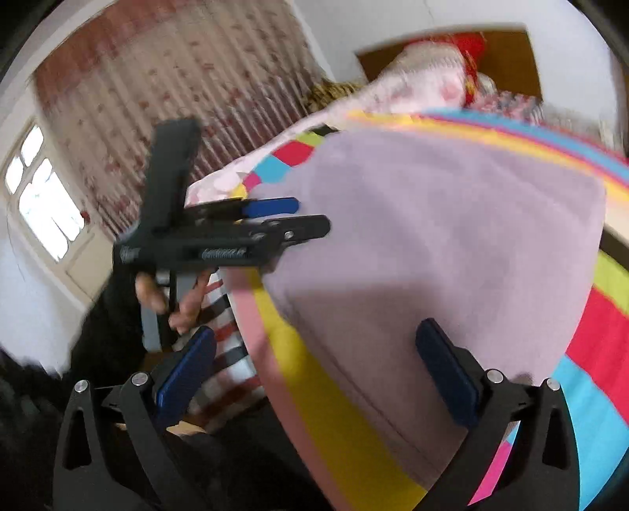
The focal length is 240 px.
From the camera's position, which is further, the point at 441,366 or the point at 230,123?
the point at 230,123

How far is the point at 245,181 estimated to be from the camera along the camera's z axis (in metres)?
0.569

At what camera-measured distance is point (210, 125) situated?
1.617 meters

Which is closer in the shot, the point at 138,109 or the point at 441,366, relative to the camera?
the point at 441,366

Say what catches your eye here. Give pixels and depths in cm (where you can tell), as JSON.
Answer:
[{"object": "pants", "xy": [432, 236], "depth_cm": 14.2}, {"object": "blanket", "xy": [338, 413], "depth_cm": 12.7}, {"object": "window", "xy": [43, 197]}]

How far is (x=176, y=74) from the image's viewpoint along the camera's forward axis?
1257 mm

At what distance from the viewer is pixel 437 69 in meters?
0.804

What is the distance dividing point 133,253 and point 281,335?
0.431 ft

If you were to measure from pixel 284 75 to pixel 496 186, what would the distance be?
229.8 cm

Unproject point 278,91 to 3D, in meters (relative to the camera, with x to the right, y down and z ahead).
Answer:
(-0.343, -1.503, 1.752)

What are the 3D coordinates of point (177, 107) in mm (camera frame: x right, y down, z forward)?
(-1109, -1227, 1410)

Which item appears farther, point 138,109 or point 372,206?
point 138,109

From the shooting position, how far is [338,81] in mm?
1956

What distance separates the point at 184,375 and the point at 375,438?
0.106 metres

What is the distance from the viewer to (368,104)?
1210 millimetres

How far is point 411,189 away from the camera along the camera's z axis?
179mm

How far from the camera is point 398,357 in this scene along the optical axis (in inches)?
4.05

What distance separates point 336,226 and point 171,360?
14.8cm
